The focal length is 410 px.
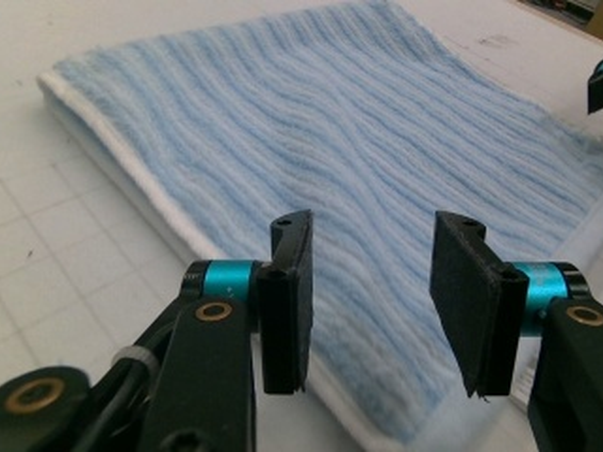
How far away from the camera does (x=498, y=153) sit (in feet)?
0.82

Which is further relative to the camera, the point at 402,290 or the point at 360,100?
the point at 360,100

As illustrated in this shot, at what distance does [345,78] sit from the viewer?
283 millimetres

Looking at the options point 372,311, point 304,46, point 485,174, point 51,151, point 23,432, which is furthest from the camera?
point 304,46

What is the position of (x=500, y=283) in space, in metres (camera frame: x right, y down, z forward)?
(0.036, 0.010, 0.071)

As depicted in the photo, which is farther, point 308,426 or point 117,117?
point 117,117

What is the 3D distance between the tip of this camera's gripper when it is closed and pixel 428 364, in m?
0.06

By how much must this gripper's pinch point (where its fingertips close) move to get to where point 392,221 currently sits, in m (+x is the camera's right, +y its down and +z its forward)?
(0.026, -0.010, 0.084)

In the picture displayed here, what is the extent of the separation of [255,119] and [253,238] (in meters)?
0.09

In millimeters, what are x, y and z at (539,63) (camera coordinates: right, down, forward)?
(224, -154, 366)

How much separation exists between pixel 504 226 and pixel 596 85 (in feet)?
0.42

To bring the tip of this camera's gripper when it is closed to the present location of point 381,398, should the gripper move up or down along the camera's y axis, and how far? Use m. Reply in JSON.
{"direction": "down", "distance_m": 0.051}

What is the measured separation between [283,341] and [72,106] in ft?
0.59

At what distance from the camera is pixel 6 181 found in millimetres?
179

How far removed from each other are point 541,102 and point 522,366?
0.24 meters

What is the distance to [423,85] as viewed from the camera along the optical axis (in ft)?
0.97

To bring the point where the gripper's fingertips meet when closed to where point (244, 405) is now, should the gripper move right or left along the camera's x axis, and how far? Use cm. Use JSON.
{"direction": "left", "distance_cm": 2.6}

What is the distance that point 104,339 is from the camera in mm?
140

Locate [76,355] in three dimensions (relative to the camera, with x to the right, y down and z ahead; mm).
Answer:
(-71, 41, 135)

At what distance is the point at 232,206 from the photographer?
18.7 cm

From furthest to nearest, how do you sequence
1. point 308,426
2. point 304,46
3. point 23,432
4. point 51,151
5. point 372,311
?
1. point 304,46
2. point 51,151
3. point 372,311
4. point 308,426
5. point 23,432

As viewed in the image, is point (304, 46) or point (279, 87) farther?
point (304, 46)

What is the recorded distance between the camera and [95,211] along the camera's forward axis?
17.4cm

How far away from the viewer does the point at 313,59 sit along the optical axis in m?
0.29

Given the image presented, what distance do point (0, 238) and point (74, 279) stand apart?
3.4 cm

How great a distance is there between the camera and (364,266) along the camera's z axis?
17.5cm

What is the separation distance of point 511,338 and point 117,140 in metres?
0.18
